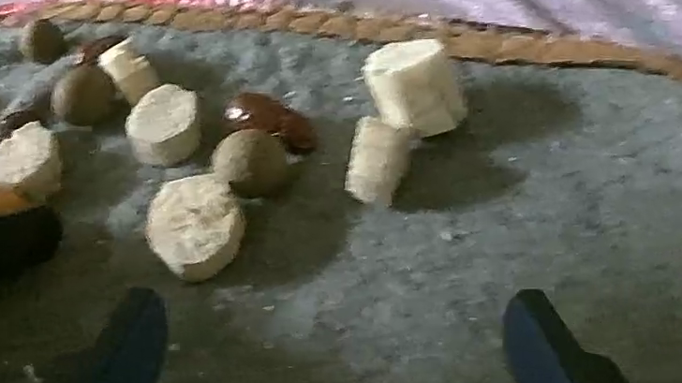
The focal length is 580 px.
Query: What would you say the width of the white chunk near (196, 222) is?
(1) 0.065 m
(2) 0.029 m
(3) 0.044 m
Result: 2
